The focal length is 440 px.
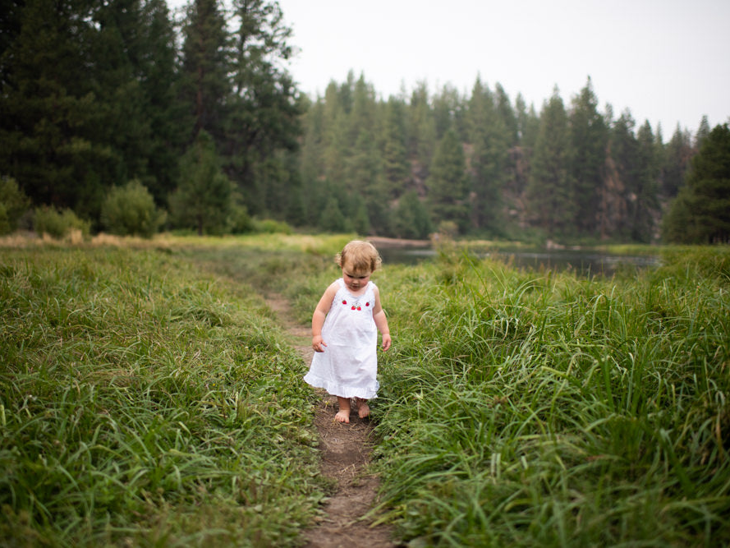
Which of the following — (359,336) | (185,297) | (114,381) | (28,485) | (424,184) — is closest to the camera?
(28,485)

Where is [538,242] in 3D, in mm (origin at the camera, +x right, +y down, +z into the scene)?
(20181, -3639, 50975)

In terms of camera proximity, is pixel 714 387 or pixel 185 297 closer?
pixel 714 387

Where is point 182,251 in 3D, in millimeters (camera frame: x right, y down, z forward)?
(-6048, -736, 14355)

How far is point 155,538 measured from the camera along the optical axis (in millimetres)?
1429

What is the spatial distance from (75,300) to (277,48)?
1419 inches

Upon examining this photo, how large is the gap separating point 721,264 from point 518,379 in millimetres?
4529

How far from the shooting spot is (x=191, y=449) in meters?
2.16

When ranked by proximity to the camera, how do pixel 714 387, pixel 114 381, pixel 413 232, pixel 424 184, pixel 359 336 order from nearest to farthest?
pixel 714 387 < pixel 114 381 < pixel 359 336 < pixel 413 232 < pixel 424 184

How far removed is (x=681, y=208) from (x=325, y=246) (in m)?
15.6

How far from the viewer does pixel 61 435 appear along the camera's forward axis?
1.99 m

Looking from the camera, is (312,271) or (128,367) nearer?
(128,367)

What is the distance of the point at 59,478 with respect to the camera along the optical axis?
1777 millimetres

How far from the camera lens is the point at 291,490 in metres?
2.10

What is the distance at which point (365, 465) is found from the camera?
95.4 inches

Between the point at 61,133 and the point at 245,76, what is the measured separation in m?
15.9

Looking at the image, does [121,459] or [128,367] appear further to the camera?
[128,367]

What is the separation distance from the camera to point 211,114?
3507 cm

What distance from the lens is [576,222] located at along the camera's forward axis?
176 feet

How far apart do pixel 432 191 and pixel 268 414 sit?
5940 cm

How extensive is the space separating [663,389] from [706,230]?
848cm

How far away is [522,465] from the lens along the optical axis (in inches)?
76.2

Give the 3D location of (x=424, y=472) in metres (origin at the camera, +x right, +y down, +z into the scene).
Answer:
(0.29, 0.98, 2.15)
